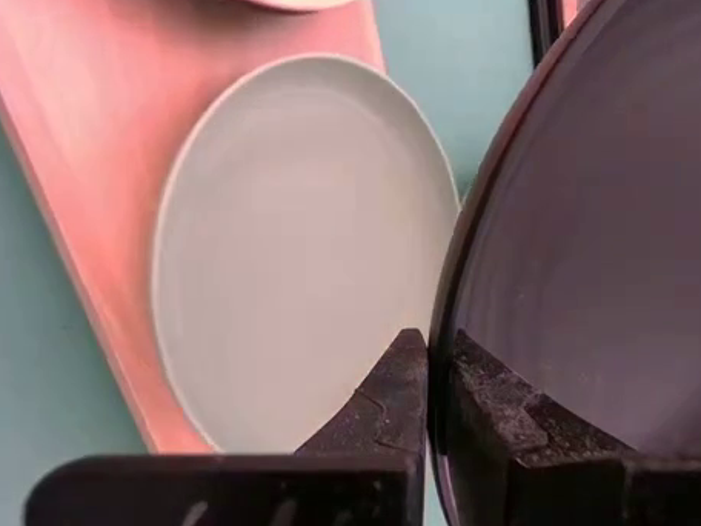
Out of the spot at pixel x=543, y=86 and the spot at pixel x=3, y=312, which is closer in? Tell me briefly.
Looks like the spot at pixel x=543, y=86.
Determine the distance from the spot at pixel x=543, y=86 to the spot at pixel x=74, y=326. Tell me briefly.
It's about 7.8 inches.
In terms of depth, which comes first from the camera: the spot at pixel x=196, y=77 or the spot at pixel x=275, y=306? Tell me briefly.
The spot at pixel x=196, y=77 is in front.
